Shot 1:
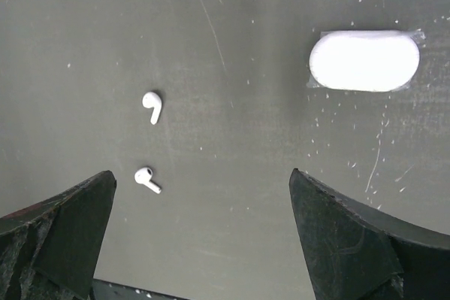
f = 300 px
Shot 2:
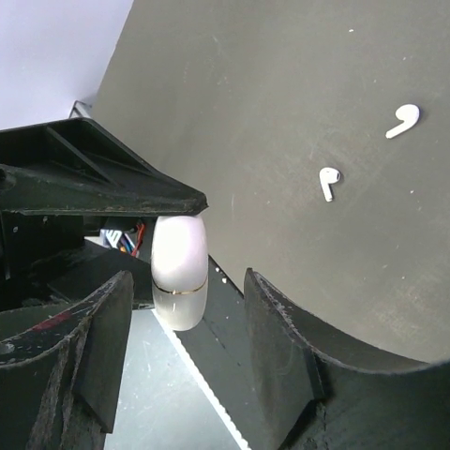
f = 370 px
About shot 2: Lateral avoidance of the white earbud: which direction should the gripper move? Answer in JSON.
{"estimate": "left"}
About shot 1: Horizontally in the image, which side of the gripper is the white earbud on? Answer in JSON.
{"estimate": "left"}
